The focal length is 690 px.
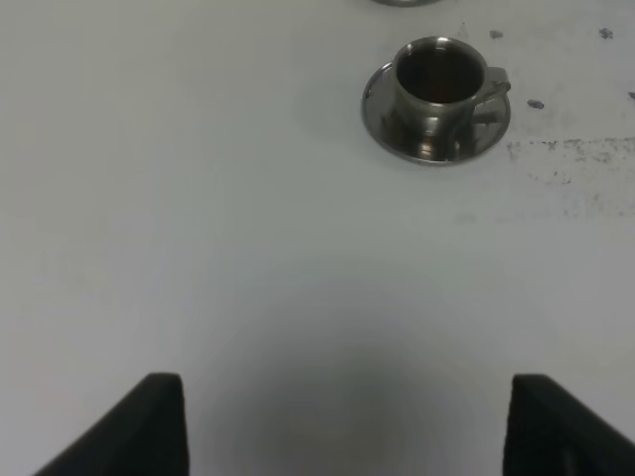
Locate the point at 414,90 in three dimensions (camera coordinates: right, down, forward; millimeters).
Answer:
(61, -94, 437)

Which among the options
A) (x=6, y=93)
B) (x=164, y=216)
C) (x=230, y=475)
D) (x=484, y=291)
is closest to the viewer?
(x=230, y=475)

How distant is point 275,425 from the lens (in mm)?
350

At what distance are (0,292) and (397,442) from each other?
0.760 feet

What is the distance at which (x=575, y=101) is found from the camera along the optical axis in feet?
1.505

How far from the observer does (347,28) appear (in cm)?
49.8

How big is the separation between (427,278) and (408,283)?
0.012m

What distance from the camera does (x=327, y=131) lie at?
449mm

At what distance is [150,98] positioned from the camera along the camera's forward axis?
18.29 inches

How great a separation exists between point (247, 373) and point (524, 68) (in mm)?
283

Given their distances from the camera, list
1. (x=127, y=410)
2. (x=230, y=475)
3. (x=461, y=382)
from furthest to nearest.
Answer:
1. (x=461, y=382)
2. (x=230, y=475)
3. (x=127, y=410)

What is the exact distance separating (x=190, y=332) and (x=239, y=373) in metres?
0.036

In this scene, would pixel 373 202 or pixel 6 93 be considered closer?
pixel 373 202

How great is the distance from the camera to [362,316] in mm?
381

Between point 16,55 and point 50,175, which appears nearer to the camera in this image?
point 50,175

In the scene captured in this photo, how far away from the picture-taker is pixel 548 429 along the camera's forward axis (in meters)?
0.103

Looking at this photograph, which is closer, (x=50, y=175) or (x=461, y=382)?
(x=461, y=382)

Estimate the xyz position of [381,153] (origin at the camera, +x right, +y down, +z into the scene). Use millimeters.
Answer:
(41, -54, 439)

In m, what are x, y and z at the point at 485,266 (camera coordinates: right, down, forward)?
(0.097, 0.016, 0.396)

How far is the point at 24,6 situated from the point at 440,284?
1.201ft

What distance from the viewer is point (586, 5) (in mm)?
507

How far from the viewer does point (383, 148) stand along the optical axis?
0.443 metres

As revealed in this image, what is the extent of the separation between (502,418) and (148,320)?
194 millimetres
